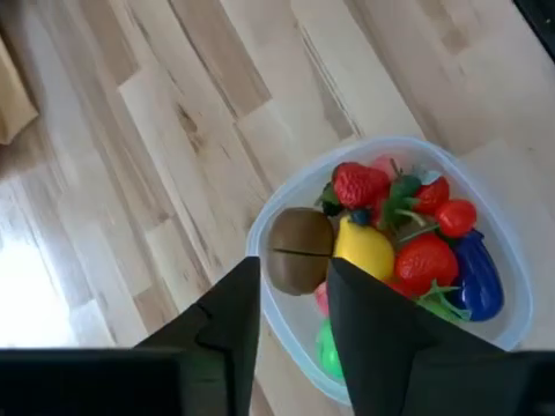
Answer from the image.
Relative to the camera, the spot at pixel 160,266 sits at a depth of 34.8 cm.
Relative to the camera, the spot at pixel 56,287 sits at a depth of 38.8 cm.
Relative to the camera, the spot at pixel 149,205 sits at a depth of 35.1 cm.
